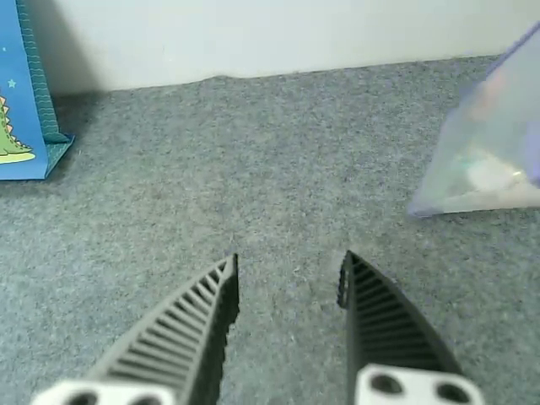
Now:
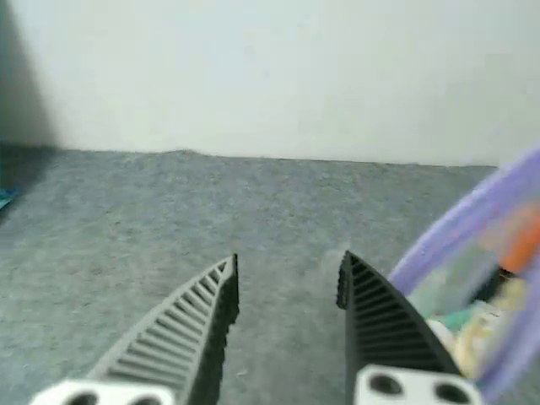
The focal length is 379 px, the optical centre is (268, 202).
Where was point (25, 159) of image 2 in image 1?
[76, 104]
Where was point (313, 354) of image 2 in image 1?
[361, 249]
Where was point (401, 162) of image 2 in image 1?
[442, 57]
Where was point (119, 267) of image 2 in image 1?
[176, 191]
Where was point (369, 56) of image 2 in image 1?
out of view
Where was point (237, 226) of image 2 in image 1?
[278, 143]
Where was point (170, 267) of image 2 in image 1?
[221, 186]
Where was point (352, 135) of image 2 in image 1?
[387, 34]
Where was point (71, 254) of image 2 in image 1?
[133, 184]
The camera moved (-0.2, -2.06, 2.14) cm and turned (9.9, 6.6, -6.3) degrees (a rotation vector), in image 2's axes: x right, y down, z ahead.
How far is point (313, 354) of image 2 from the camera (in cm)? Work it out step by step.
Match in image 1: (361, 249)
Lens distortion: small
Without the rotation = (361, 249) rotated by (-9.9, -6.6, 6.3) degrees = (309, 324)
Parallax in y = 324 - 354 = -30 px
Pixels from centre = 324 - 202 = 122 px
Depth = (focal length * move down - pixels from centre * move ahead) / parallax = (379 * (-2.06) - 122 * 2.14) / (-30) = (-780.74 - 261.08) / (-30) = -1041.82 / (-30) = 34.7 cm
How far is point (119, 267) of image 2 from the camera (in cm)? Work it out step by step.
Match in image 1: (176, 191)
Lens distortion: small
Without the rotation = (176, 191) rotated by (-9.9, -6.6, 6.3) degrees = (125, 245)
Parallax in y = 245 - 267 = -22 px
Pixels from centre = 245 - 202 = 43 px
Depth = (focal length * move down - pixels from centre * move ahead) / parallax = (379 * (-2.06) - 43 * 2.14) / (-22) = (-780.74 - 92.02) / (-22) = -872.76 / (-22) = 39.7 cm
